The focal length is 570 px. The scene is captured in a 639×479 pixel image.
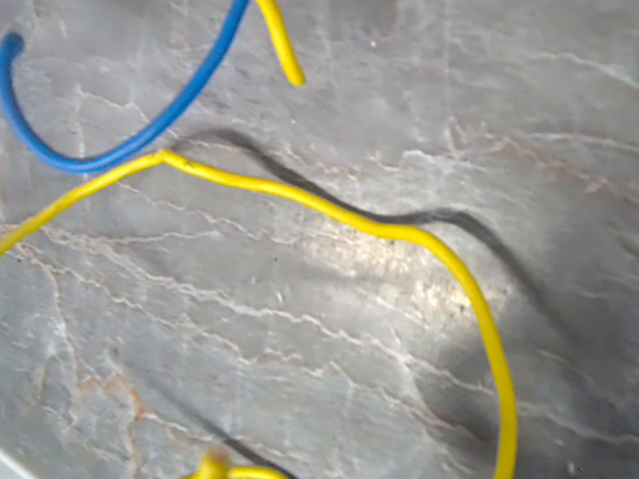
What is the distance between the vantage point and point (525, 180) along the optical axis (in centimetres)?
9.9

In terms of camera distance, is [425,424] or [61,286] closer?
[425,424]

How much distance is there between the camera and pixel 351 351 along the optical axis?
12.7cm

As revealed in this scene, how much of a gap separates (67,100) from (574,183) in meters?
0.130

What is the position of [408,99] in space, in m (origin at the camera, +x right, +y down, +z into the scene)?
(0.018, -0.026, 0.108)

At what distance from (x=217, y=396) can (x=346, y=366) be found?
0.040 meters

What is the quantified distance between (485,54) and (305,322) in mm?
67

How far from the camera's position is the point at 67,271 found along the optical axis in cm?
17.4

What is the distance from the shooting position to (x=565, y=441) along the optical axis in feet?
0.341

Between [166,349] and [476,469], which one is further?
[166,349]

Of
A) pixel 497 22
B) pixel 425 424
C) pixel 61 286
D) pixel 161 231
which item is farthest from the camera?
pixel 61 286

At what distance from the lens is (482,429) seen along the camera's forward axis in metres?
0.113

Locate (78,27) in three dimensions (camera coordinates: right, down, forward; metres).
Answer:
(-0.059, -0.051, 0.154)

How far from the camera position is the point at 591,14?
0.087 meters

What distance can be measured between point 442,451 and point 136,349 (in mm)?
87

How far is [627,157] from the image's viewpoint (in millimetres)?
88

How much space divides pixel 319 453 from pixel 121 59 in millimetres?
100

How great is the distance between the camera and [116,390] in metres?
0.173

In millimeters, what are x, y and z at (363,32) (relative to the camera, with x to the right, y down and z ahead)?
(9, -38, 111)

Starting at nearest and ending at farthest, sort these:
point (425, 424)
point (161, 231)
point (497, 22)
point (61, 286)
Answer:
point (497, 22), point (425, 424), point (161, 231), point (61, 286)

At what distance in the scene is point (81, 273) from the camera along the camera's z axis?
171 millimetres

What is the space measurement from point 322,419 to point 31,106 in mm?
112
